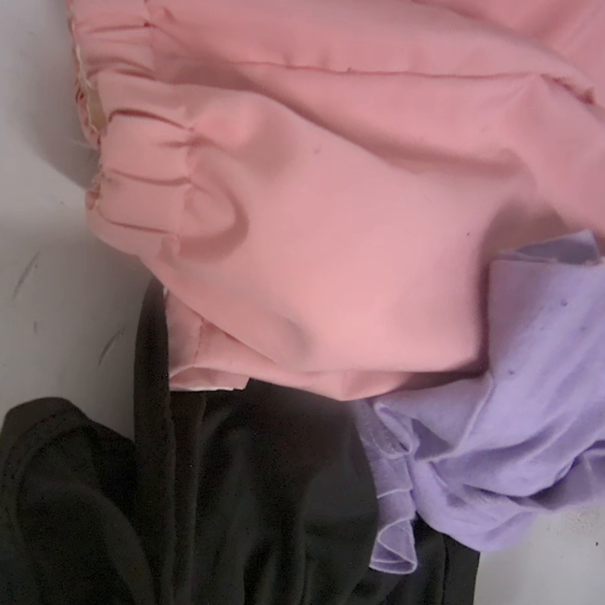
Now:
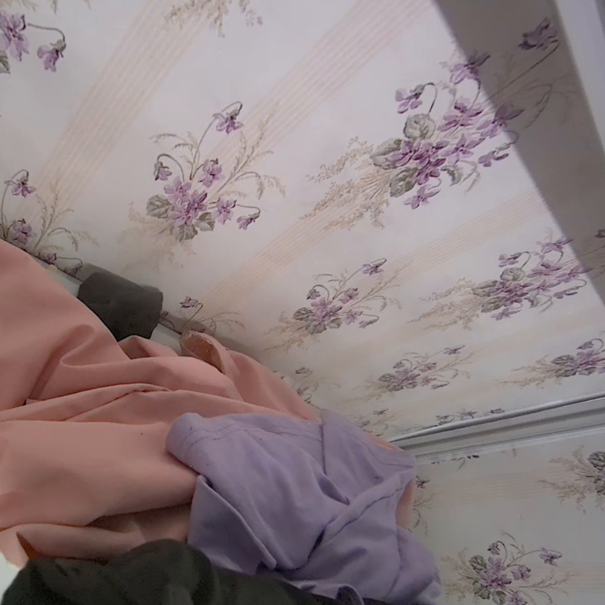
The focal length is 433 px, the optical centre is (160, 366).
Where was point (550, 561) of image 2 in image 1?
out of view
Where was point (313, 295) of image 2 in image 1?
out of view
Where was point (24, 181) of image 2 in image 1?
out of view
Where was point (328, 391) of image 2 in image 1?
hidden
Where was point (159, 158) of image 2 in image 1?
out of view
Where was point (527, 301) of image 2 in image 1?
out of view
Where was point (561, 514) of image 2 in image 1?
out of view
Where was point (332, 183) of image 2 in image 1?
out of view
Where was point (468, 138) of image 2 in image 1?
out of view
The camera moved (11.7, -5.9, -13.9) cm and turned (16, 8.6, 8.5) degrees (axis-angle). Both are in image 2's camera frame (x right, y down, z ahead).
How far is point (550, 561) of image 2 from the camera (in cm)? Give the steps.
In image 1: out of view, so can't triangulate
Depth by eye ~ 64.4 cm
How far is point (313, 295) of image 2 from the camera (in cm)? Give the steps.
In image 1: out of view, so can't triangulate
Depth by eye ~ 50.5 cm
